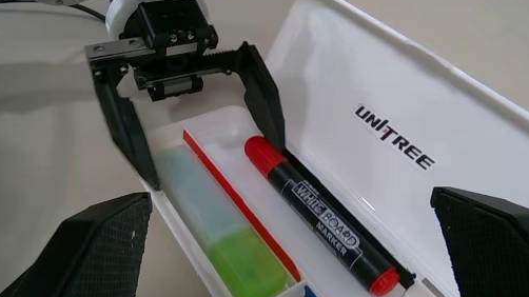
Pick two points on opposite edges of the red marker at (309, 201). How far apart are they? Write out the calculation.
True size ≈ 12.5 cm
Edge pixels: (251, 138), (391, 290)
Size in pixels = √((391 - 251)² + (290 - 138)²) = 207 px
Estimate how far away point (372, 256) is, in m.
0.211
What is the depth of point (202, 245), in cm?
22.0
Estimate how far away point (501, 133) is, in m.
0.206
